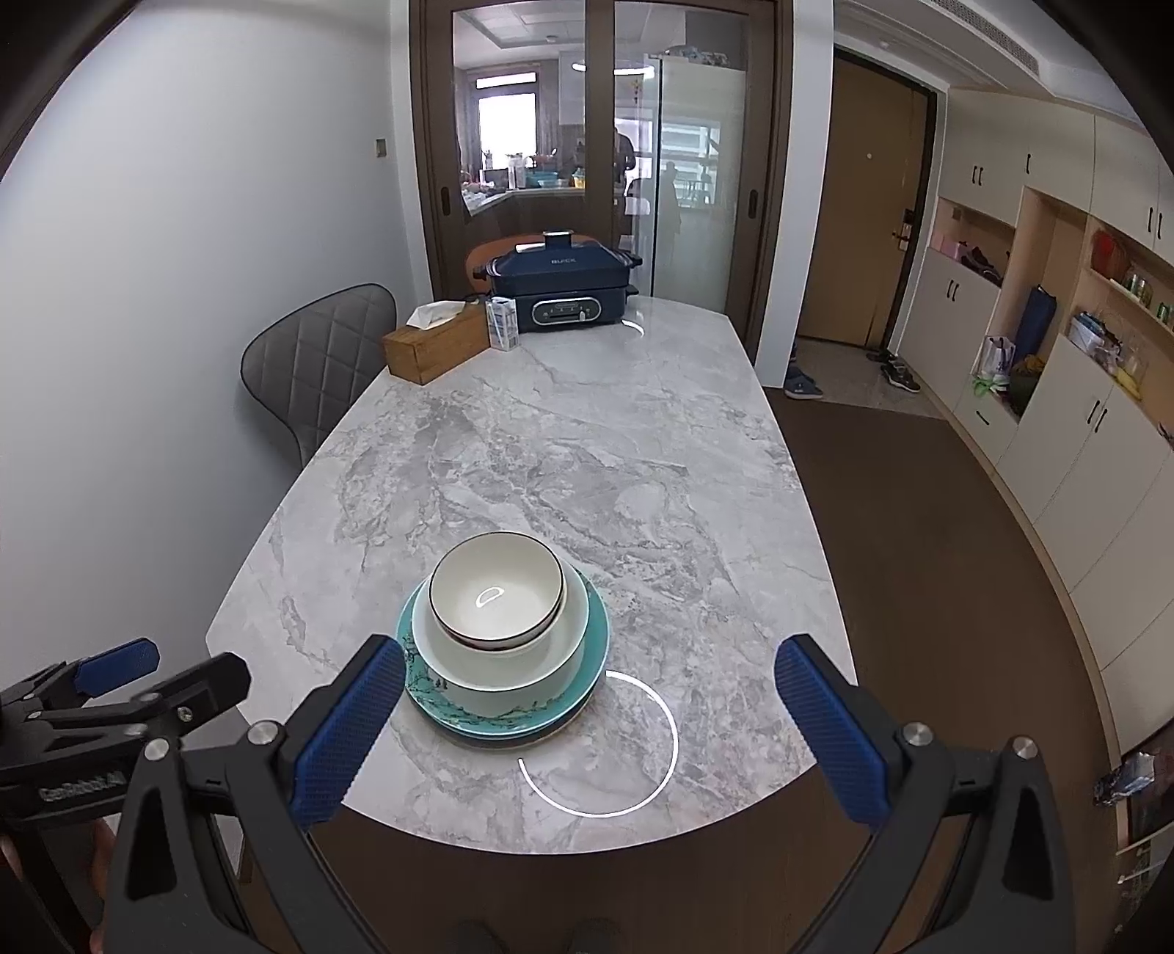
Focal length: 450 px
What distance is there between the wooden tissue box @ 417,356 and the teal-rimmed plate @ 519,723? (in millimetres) 716 mm
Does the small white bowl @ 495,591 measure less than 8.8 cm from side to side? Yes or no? no
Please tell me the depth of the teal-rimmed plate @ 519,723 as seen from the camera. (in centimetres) 36.7 cm
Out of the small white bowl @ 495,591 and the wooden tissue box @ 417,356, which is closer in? the small white bowl
